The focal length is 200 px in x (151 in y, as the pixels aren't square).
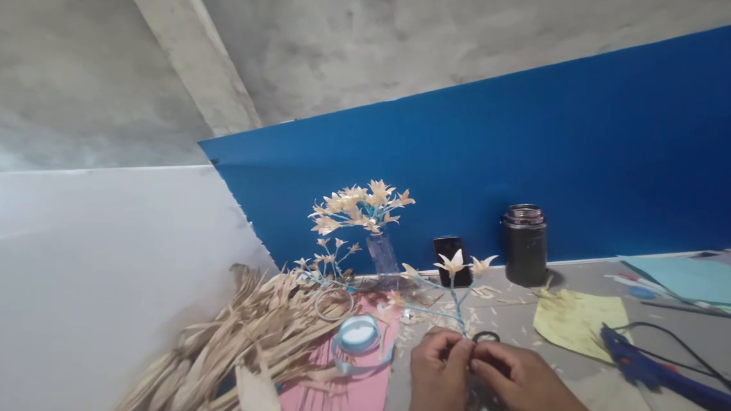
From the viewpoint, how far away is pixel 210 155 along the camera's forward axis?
1.854ft

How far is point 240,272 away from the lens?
54.6cm

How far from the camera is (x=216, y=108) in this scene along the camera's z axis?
2.244m

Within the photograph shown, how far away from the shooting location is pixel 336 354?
37.4 cm

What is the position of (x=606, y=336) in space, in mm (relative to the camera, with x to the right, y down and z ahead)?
(383, 278, 264)

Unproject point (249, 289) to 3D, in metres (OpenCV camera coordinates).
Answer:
(-0.281, 0.278, 0.529)

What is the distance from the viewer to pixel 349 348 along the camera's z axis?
14.69 inches

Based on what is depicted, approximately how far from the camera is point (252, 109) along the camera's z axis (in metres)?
2.225

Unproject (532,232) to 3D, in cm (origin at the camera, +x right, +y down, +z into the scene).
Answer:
(34.9, 7.6, 37.7)

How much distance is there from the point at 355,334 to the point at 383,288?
0.566ft

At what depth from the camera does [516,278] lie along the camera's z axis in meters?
0.434

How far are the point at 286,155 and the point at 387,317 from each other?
547 mm

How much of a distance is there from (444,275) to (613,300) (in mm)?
328

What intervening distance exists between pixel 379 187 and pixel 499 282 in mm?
436

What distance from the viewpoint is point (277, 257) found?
2.227 ft

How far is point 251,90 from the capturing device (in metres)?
2.311

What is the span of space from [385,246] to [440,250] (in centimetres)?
34.3

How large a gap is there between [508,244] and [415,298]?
28.4 cm
